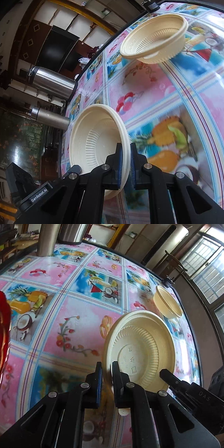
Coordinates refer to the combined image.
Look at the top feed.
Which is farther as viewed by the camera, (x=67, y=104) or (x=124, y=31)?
(x=67, y=104)

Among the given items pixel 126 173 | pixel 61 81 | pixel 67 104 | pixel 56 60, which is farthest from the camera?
pixel 56 60

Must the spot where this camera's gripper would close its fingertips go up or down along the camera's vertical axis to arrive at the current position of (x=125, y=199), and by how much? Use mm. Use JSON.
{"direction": "down", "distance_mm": 90}

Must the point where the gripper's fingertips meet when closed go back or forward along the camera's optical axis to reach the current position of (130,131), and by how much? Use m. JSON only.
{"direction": "forward", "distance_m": 0.034}

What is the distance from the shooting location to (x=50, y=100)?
282.6 cm

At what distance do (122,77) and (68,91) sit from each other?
0.399 m

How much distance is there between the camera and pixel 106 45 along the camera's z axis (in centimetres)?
44.8

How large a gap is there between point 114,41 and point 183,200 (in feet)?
1.647

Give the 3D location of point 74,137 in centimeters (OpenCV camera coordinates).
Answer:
(-7.0, 4.5, 18.3)

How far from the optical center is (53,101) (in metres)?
2.866

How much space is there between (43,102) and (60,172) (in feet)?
10.727

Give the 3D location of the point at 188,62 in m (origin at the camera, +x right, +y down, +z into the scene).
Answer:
(0.110, -0.077, 0.114)

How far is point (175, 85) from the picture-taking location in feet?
0.406

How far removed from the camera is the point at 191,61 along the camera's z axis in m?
0.111

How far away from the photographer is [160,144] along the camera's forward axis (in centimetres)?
11.6

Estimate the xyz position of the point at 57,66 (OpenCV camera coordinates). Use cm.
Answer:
(-128.5, -106.8, 205.9)

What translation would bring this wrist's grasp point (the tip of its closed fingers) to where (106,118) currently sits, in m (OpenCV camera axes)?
(-0.025, -0.035, 0.033)

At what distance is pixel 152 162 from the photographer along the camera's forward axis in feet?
0.377

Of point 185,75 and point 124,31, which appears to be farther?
point 124,31

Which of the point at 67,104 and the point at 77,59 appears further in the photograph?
the point at 77,59

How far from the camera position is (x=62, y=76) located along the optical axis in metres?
0.514

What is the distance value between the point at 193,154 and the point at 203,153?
0.037ft

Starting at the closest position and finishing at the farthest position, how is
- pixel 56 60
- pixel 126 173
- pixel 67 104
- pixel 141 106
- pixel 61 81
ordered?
1. pixel 126 173
2. pixel 141 106
3. pixel 61 81
4. pixel 67 104
5. pixel 56 60

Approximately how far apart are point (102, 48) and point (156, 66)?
40.3 centimetres

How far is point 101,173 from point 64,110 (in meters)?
0.613

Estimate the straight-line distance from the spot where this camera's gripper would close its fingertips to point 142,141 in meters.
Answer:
0.028

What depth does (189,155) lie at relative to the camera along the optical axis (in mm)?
83
